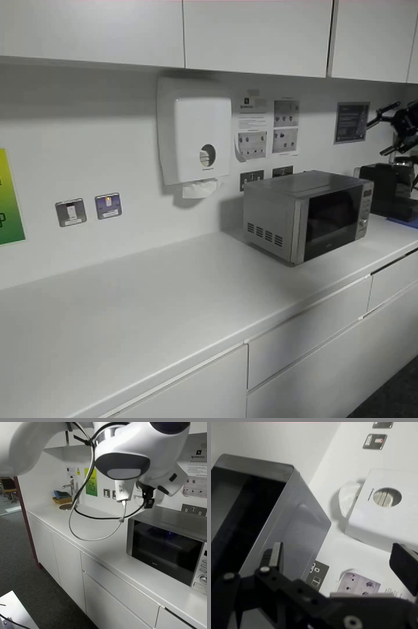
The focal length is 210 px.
[request] Which is the closer of the two, point <290, 433> or point <306, 525>?
[reply] Point <306, 525>.
[request] How far away from the viewer does point <363, 486> sit?
[reply] 0.652 m.
[request] I'd like to know the distance between point <306, 525> and point <290, 433>.
[reply] 0.438 m.
[request] How far is point <406, 554> from me, looking through this camera?
[reply] 0.150 m.
[request] How far is point <229, 531> from where the picture was taken?
[reply] 0.396 m.
[request] Which is nearer to the camera, would you say: point <214, 487> or point <404, 432>?
[reply] Point <214, 487>.
